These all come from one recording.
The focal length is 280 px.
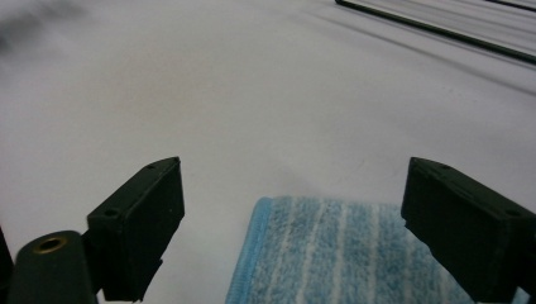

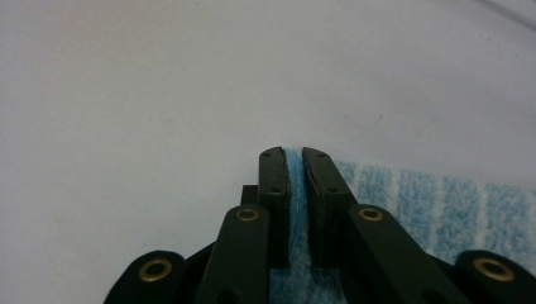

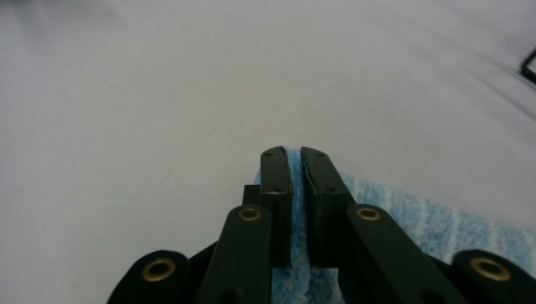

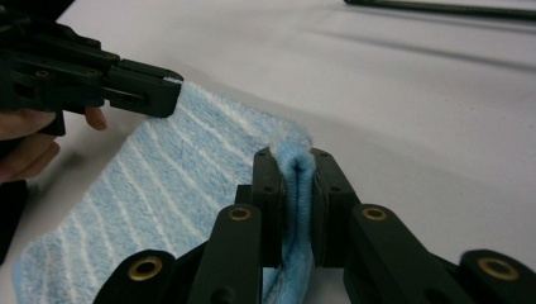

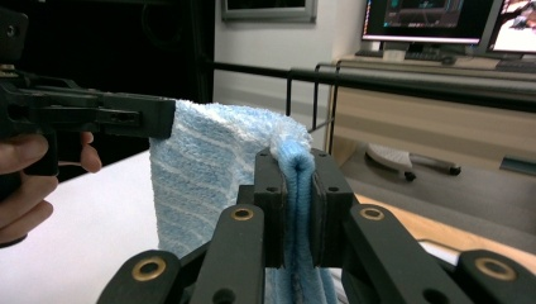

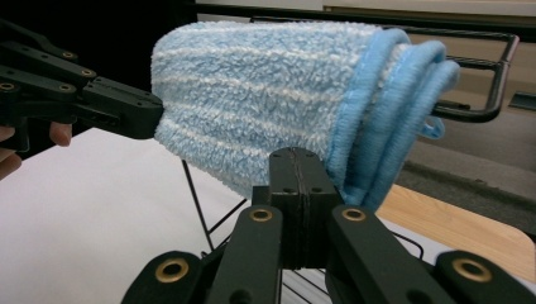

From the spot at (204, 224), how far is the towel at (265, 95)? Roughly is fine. 19 cm.
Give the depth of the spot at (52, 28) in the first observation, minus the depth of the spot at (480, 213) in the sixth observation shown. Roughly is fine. -76 cm.
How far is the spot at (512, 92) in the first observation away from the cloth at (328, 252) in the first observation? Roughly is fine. 16 cm.
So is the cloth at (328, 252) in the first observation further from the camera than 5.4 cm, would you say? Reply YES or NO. YES.
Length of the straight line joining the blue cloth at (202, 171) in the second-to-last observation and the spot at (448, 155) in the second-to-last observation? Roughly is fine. 146 cm.
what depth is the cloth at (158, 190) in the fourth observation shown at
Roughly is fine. 15 cm.
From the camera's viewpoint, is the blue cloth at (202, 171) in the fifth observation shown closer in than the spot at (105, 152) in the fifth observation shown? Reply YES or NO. YES.
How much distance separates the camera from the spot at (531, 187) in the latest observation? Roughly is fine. 120 cm.
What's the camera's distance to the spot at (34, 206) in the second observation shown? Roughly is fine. 13 cm.
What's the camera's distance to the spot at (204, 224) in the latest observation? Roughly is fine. 29 cm.
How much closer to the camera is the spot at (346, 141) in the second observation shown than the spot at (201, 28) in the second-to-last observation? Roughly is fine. 140 cm.
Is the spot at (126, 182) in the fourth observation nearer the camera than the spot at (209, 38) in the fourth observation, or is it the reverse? The spot at (126, 182) in the fourth observation.
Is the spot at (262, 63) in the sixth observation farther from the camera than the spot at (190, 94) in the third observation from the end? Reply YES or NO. NO.
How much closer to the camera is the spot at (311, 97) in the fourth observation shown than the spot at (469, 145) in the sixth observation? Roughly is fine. 130 cm.
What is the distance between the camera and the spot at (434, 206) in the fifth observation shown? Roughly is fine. 152 cm.
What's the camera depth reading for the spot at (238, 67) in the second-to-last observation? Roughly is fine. 144 cm.
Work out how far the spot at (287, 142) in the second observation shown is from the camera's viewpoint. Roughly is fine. 13 cm.
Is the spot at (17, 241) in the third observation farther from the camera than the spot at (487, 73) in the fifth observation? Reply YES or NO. NO.
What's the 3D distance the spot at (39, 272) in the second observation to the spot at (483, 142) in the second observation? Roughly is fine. 20 cm.
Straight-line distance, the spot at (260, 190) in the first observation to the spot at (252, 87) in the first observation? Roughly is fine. 9 cm.
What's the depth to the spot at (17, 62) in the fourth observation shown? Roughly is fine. 14 cm.
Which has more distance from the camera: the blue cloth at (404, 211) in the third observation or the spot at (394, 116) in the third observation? The spot at (394, 116) in the third observation.
